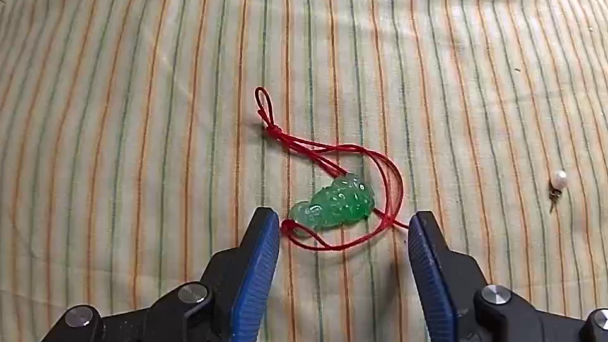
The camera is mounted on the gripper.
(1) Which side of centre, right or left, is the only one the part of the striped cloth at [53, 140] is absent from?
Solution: right
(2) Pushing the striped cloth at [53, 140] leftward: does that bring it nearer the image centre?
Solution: no
